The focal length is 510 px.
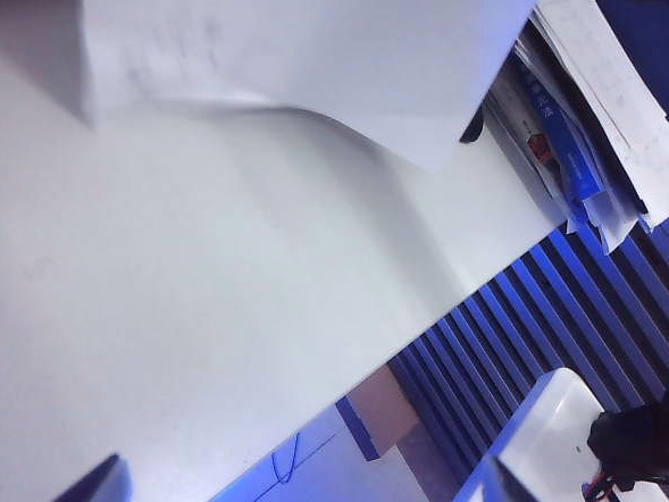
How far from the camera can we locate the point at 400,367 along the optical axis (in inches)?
52.31

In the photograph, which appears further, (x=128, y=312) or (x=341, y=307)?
(x=341, y=307)

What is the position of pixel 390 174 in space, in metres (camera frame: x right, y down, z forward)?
(0.053, -0.073, 0.491)

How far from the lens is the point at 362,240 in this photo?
426 mm

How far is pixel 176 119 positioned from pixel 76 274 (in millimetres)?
139

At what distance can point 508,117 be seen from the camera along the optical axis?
66.5 cm

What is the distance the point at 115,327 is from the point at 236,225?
0.109 meters

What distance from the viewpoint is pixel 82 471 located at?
0.799ft

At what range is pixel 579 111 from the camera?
605 millimetres

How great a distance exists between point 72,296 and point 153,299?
0.137 feet

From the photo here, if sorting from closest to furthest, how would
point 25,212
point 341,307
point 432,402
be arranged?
point 25,212 → point 341,307 → point 432,402

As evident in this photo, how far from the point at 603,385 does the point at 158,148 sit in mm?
970

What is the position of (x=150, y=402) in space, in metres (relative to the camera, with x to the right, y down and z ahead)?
(-0.096, 0.080, 0.274)

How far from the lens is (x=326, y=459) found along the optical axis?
3.868 feet

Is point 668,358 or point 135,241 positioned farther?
point 668,358

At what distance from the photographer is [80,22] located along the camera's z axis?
14.15 inches

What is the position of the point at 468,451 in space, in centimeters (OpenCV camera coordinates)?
(33.4, 49.9, 127.1)

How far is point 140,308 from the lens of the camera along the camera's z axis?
294 millimetres

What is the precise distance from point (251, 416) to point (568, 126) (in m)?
0.520

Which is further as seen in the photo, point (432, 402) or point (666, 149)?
point (432, 402)

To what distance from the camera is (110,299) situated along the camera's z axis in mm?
287

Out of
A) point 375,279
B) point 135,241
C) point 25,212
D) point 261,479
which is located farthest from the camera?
point 261,479

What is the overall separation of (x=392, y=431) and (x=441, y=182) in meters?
0.875
